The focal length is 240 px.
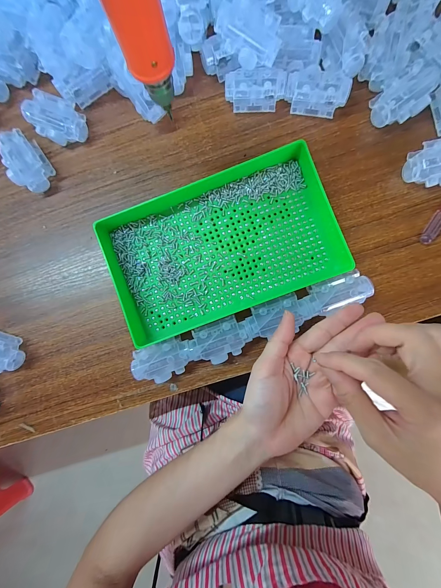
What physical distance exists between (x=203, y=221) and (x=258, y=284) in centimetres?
9.7

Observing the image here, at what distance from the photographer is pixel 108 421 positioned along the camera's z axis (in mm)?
1428

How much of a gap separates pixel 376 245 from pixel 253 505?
35.1cm

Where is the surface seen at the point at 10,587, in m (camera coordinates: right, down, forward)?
(-0.862, 1.208, 0.973)

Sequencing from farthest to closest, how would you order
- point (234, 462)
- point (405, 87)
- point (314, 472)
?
point (314, 472) > point (405, 87) > point (234, 462)

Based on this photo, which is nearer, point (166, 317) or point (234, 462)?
point (234, 462)

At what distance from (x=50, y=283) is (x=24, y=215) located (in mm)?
93

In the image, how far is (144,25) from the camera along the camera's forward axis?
0.494ft

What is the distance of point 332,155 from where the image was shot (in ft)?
0.959

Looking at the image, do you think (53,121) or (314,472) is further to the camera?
(314,472)

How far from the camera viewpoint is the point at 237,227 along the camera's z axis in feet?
0.929

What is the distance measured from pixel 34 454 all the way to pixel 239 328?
4.711 ft

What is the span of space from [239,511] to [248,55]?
0.524 meters

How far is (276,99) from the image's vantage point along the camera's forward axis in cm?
28.9

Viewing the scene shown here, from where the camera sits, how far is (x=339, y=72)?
0.896 feet

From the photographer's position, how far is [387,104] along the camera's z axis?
0.266 meters

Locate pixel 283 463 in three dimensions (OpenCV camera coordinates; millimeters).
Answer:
(88, 238, 333)

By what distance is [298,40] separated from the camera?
275 millimetres

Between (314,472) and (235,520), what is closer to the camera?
(235,520)

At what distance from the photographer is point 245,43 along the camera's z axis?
25.5 centimetres

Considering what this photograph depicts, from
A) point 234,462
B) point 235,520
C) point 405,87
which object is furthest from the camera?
point 235,520

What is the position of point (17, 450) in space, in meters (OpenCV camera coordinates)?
(-0.902, 0.697, 1.068)

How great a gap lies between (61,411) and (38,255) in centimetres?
19.5
